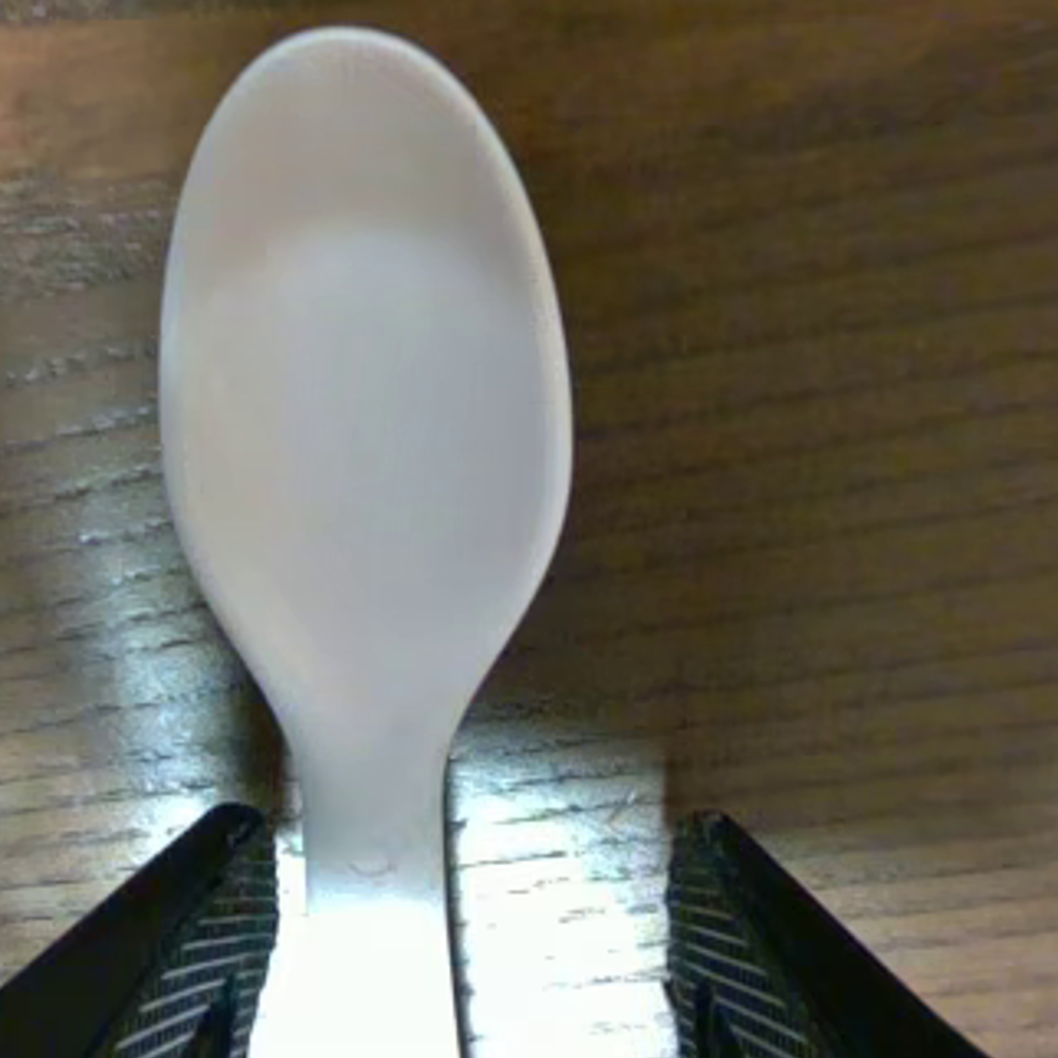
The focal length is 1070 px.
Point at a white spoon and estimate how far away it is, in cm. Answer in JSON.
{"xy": [363, 330], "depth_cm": 8.8}
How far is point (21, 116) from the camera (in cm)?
8.8
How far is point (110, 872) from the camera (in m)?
0.11
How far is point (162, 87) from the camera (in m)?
0.09
